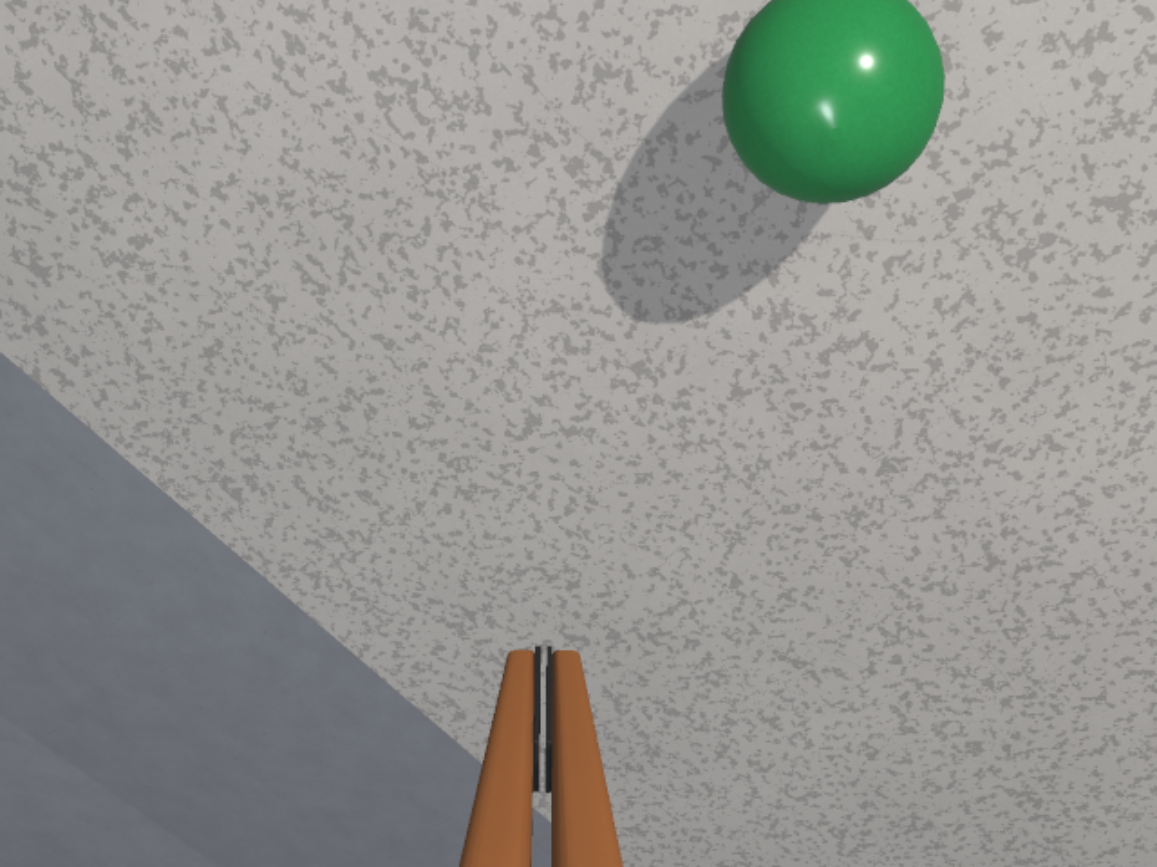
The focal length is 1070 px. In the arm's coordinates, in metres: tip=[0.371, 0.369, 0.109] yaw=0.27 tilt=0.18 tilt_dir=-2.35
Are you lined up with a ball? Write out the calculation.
Ball: pixel (832, 96)
Going straight down, the gripper lands at: (622, 306)
Offset right in the image ~ 0.035 m
Offset up in the image ~ 0.067 m
Image right, in the arm's axes = (cos(yaw), sin(yaw)) = (cos(0.27), sin(0.27)) = (0.964, 0.267)
Image up, in the arm's axes = (-sin(yaw), cos(yaw)) = (-0.267, 0.964)
Move = offset right * image right + offset up * image up = 0.035 * (0.964, 0.267) + 0.067 * (-0.267, 0.964) = (0.016, 0.074) m
Target = tip + move = (0.371, 0.369) + (0.016, 0.074) = (0.387, 0.443) m
Length of the move = sqrt(0.016**2 + 0.074**2) = 0.076 m
Lined up (within 0.02 m)? 0.076 >= 0.02, so no
